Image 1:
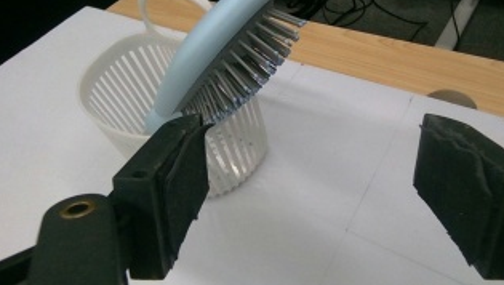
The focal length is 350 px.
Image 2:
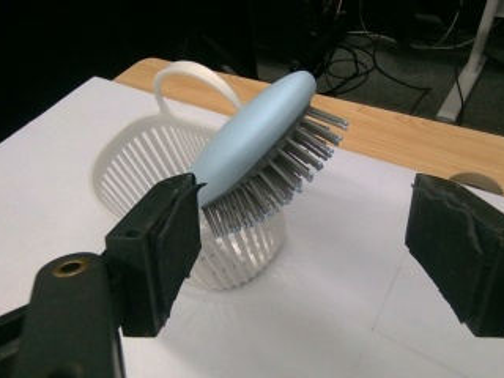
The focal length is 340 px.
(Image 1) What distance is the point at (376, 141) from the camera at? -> The depth of the point at (376, 141) is 28.9 centimetres.
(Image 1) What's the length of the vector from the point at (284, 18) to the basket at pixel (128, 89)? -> The point at (284, 18) and the basket at pixel (128, 89) sit about 19.5 centimetres from each other.
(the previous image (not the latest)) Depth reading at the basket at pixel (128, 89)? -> The estimated depth of the basket at pixel (128, 89) from the camera is 31.1 centimetres.
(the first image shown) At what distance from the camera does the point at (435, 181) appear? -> As far as I can tell, the point at (435, 181) is 8.9 centimetres from the camera.
